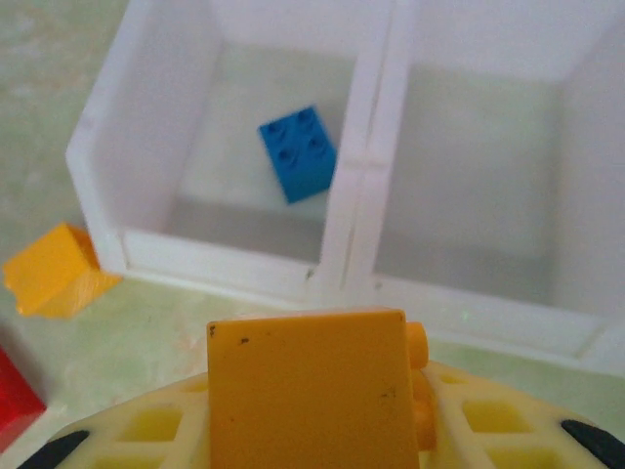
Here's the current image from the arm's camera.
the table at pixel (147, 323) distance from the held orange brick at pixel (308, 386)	17.8 cm
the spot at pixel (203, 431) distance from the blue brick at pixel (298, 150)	14.9 cm
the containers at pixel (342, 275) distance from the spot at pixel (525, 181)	13.5 cm
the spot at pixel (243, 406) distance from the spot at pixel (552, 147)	23.7 cm
